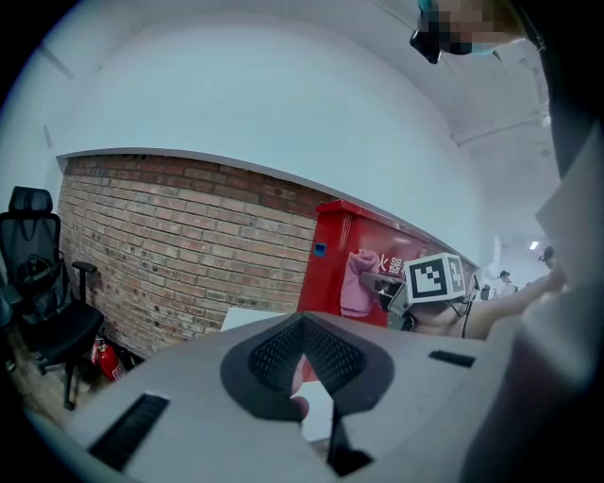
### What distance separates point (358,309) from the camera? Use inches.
Approx. 11.5 in

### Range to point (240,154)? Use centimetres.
Approx. 49.9 cm

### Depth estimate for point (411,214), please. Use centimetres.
Approx. 76.4 cm

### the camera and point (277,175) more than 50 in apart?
No

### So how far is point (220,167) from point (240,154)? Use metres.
Approx. 0.194 m

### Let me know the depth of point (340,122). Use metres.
Approx. 0.583 m

